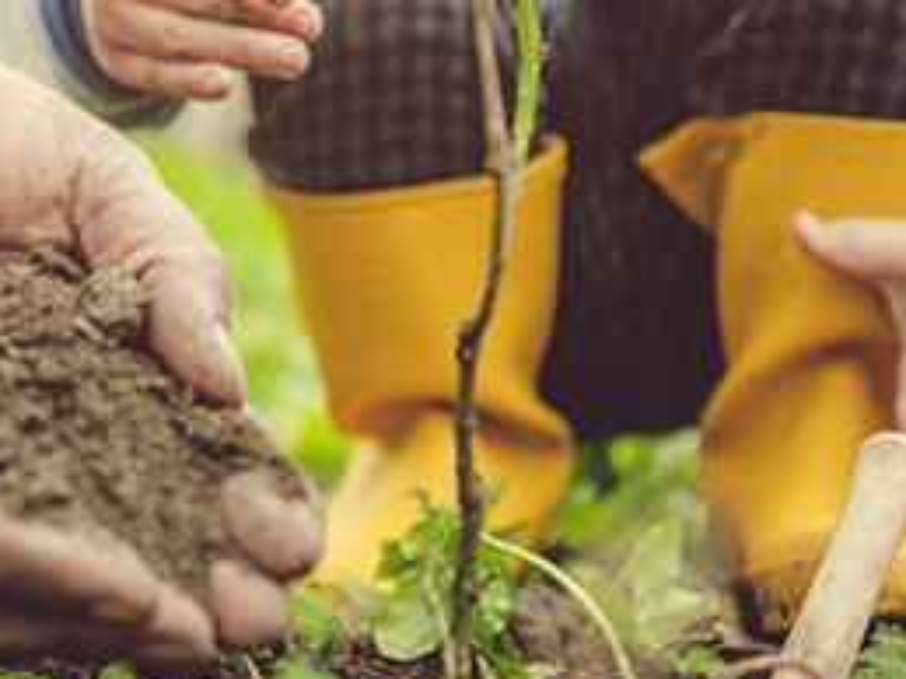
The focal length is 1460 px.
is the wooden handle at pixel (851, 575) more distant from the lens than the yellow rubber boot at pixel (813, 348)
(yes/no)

No

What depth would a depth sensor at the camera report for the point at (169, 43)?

588 mm

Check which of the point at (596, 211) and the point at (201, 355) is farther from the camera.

The point at (596, 211)

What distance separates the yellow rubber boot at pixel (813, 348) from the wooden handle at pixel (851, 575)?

240 mm

